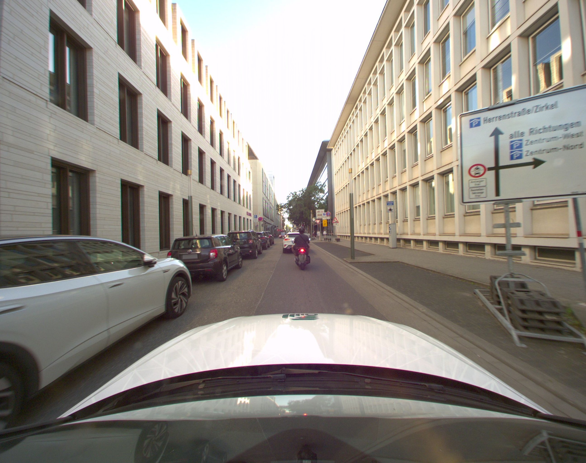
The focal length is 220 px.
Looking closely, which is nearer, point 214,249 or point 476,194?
point 476,194

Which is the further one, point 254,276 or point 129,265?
point 254,276

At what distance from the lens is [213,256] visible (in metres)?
6.61

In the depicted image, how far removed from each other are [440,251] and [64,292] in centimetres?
1281

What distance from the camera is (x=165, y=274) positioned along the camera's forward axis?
3.71m

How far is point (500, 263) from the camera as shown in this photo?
732cm

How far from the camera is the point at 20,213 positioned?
209 inches

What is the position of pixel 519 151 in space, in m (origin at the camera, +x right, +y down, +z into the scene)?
(3.63, -1.27, 3.58)

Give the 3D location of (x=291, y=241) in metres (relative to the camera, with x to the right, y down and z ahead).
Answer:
(-0.39, 0.77, 14.80)

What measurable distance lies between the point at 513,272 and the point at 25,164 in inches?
512

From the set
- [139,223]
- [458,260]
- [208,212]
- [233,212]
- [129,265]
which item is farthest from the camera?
[233,212]

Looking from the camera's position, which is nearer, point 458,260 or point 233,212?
point 458,260

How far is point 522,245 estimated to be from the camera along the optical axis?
23.0ft

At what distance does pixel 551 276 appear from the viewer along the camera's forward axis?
5.41m

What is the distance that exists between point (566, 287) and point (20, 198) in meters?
12.4

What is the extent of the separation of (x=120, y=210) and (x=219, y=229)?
11.6 m

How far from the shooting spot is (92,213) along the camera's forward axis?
24.2ft

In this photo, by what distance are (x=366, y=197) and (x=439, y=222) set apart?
10.7 metres

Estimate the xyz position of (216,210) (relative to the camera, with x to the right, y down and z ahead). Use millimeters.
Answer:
(-7173, -1685, 19417)

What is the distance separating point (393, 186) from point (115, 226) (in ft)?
52.7

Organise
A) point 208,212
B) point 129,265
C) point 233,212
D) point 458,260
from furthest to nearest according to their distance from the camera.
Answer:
point 233,212 → point 208,212 → point 458,260 → point 129,265

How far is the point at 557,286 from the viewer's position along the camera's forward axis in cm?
474

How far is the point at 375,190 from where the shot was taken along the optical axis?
18587 mm
